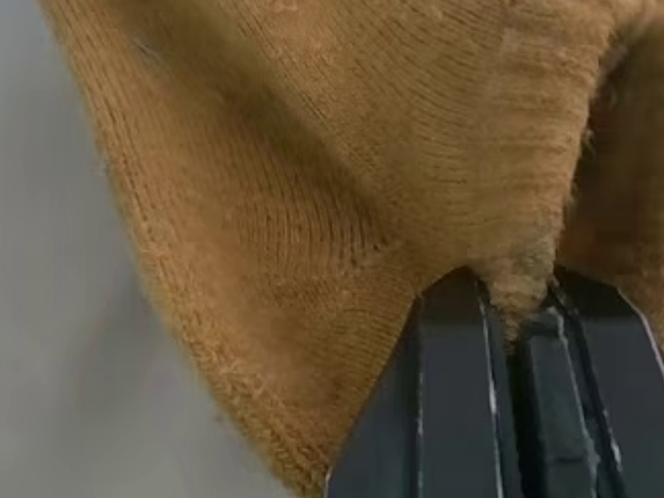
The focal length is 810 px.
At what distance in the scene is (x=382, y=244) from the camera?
10.4 centimetres

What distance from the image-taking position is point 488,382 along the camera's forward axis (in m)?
0.067

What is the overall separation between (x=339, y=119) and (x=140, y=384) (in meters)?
0.061

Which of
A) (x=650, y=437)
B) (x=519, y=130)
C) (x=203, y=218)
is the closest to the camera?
(x=650, y=437)

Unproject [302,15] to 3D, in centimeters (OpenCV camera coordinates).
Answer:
(-0.4, -3.1, 10.6)

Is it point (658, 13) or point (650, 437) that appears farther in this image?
point (658, 13)

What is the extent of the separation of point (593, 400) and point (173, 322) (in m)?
0.054

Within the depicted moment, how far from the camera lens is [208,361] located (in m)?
0.099

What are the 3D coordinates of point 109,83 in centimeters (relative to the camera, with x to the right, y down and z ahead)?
(-3.2, -2.4, 12.0)

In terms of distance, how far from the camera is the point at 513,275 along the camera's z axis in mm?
80

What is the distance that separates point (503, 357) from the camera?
0.072 meters

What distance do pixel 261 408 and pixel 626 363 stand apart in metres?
0.045

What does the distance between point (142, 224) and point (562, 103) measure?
0.187ft

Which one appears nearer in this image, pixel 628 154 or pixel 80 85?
pixel 628 154

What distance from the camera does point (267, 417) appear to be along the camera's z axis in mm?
96

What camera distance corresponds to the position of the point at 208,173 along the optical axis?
115mm

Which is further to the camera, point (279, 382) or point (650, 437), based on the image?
point (279, 382)

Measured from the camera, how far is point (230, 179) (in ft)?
0.375

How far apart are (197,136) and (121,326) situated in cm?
4.2

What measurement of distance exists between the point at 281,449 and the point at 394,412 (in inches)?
1.27

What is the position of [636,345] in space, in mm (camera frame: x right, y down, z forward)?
(27, 8, 69)

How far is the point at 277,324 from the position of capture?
0.105 m

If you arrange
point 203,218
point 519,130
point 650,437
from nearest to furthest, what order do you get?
1. point 650,437
2. point 519,130
3. point 203,218
